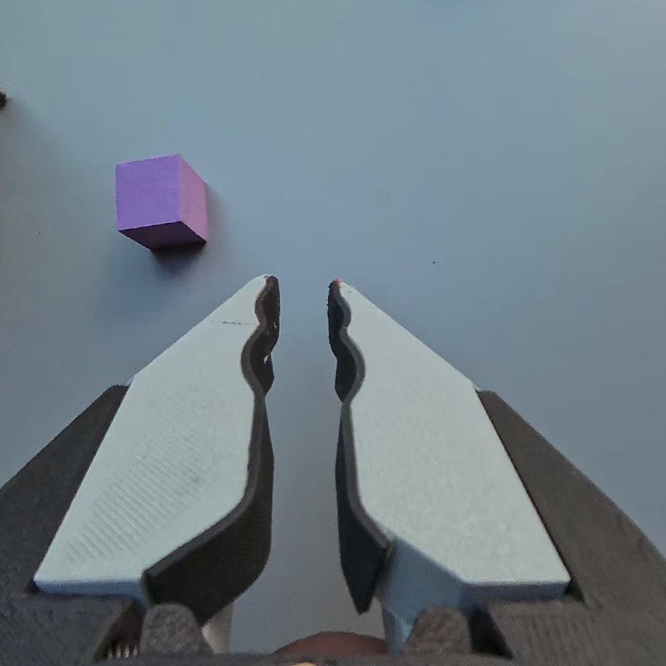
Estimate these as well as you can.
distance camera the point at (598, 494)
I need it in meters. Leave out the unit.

0.078

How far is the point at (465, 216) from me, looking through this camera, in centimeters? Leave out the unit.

19.3

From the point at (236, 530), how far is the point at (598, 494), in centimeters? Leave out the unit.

5.2

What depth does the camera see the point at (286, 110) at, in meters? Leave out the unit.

0.208

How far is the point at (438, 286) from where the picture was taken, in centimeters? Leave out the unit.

19.0

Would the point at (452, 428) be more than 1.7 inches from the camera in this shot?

Yep

